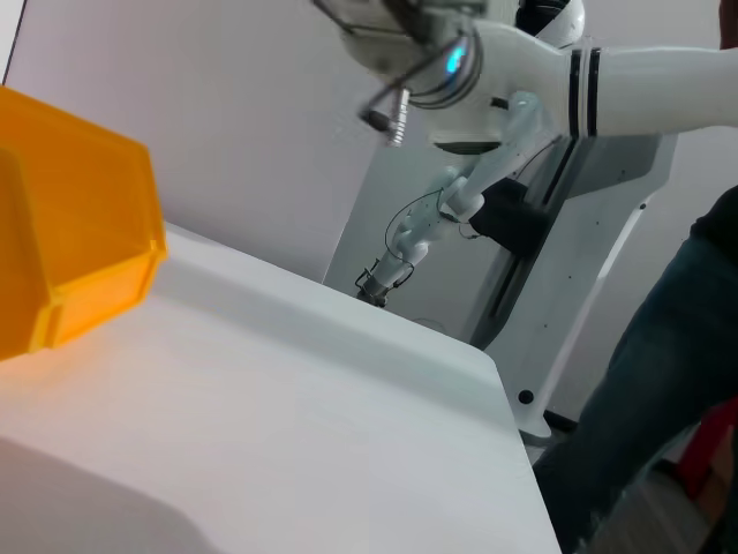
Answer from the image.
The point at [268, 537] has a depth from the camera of 0.33 metres.
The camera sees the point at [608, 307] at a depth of 2.73 metres.
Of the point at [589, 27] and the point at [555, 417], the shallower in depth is the point at [589, 27].
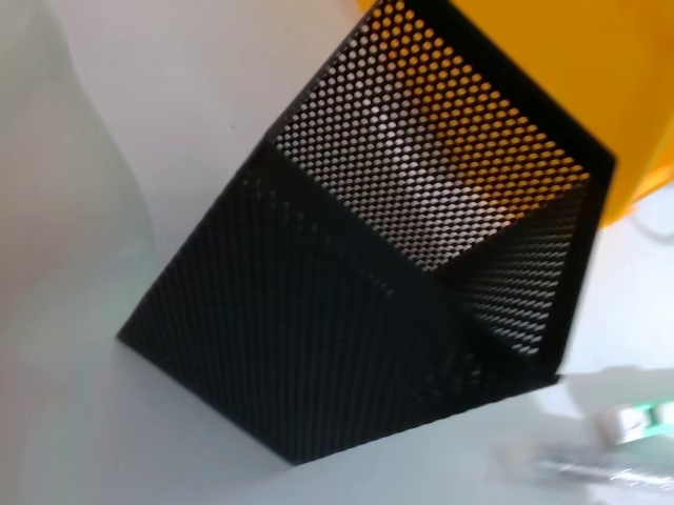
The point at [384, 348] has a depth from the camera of 0.14 metres.
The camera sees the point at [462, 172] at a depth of 0.19 metres.
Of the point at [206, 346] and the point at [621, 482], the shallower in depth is the point at [206, 346].
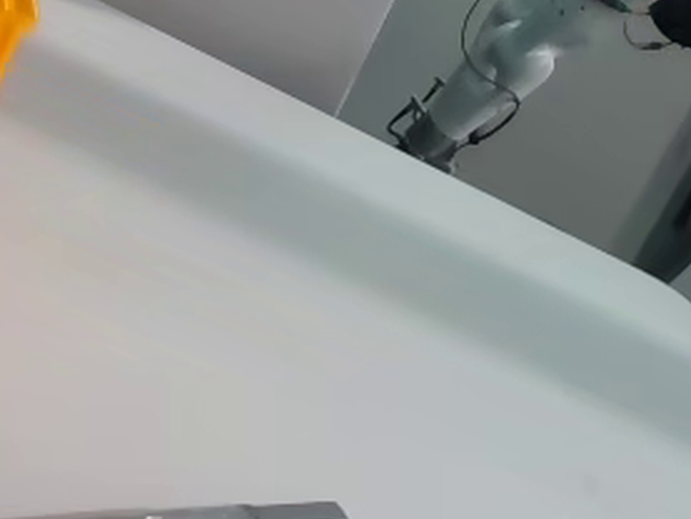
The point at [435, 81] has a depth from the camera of 2.34 metres.
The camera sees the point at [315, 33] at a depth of 0.81 metres.
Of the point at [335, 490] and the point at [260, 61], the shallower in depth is the point at [335, 490].
